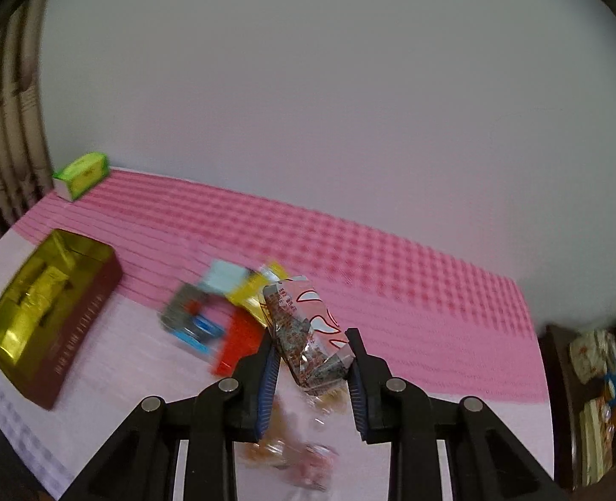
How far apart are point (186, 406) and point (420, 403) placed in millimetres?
72

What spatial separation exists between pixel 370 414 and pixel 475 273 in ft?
1.60

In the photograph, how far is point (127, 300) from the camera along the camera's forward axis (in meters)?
0.28

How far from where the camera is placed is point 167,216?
411 millimetres

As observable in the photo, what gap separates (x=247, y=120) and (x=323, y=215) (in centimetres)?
22.1

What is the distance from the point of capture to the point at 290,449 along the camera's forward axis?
0.602 ft

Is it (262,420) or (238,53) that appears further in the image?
(238,53)

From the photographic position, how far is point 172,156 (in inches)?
18.86

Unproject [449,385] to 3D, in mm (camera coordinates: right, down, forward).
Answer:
(179, 167, 265)

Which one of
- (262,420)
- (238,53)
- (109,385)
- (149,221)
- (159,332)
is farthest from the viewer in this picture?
(149,221)

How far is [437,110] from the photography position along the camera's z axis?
321mm

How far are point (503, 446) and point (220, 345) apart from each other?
26.7cm

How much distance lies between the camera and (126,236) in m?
0.36

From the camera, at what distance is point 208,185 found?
1.643 ft

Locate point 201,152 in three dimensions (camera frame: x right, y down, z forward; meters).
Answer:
(-0.209, -0.195, 0.463)

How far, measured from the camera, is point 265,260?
1.224ft

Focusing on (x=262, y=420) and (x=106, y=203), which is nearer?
(x=262, y=420)
